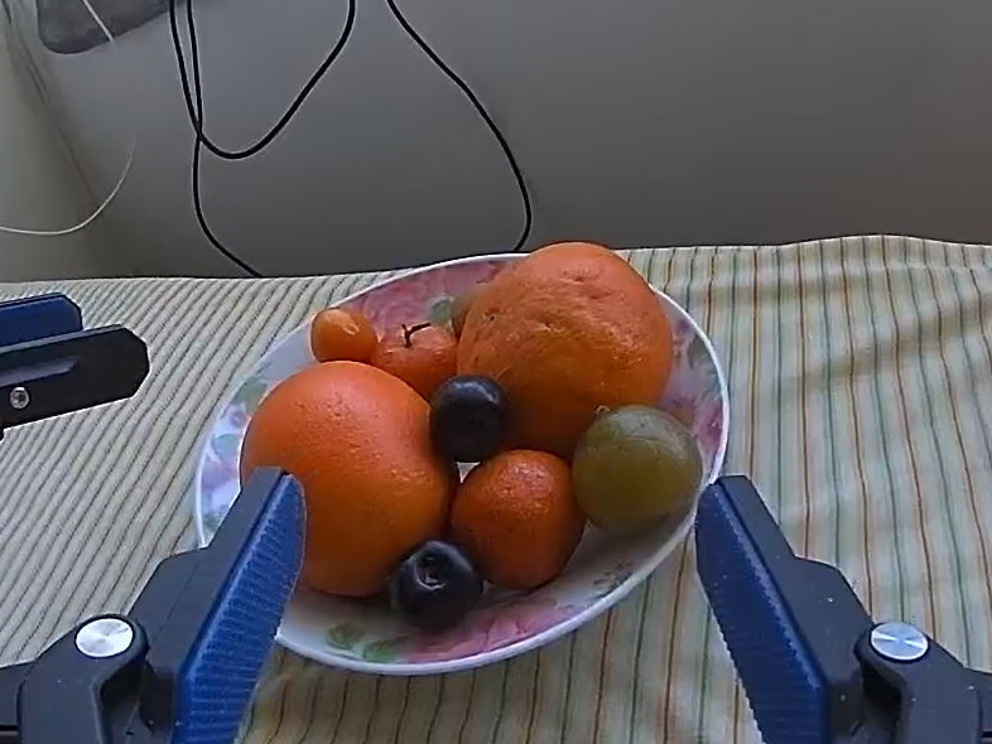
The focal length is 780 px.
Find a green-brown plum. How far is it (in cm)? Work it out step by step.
Pixel: (635, 465)
Edge pixels: (574, 485), (700, 454)
Size in pixels = √((700 − 574)² + (485 − 454)²) = 130 px
Physical size ≈ 3.3 cm
Depth = focal length × physical size / size in pixels = 780 × 3.3 / 130 = 19.8 cm
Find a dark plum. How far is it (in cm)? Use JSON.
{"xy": [434, 584], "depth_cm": 18.4}
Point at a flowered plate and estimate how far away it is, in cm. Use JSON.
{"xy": [690, 361], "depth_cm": 24.6}
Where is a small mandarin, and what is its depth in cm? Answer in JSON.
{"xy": [516, 517], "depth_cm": 19.3}
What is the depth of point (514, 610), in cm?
19.5
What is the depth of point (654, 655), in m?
0.194
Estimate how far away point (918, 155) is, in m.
0.462
